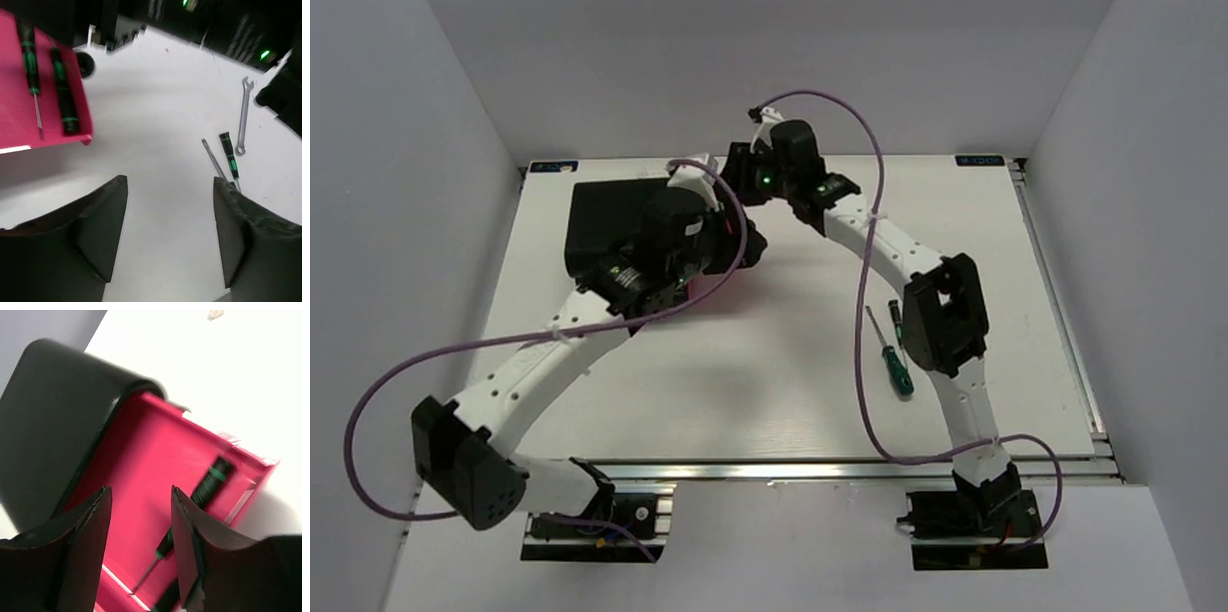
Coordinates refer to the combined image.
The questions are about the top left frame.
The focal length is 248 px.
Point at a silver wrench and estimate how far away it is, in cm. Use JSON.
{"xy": [241, 116], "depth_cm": 54.1}
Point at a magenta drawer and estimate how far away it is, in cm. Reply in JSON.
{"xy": [7, 94], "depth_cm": 23.4}
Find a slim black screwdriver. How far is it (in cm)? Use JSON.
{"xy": [229, 154], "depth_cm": 50.1}
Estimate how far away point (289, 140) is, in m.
0.606
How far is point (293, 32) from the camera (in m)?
0.144
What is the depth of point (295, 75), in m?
0.136
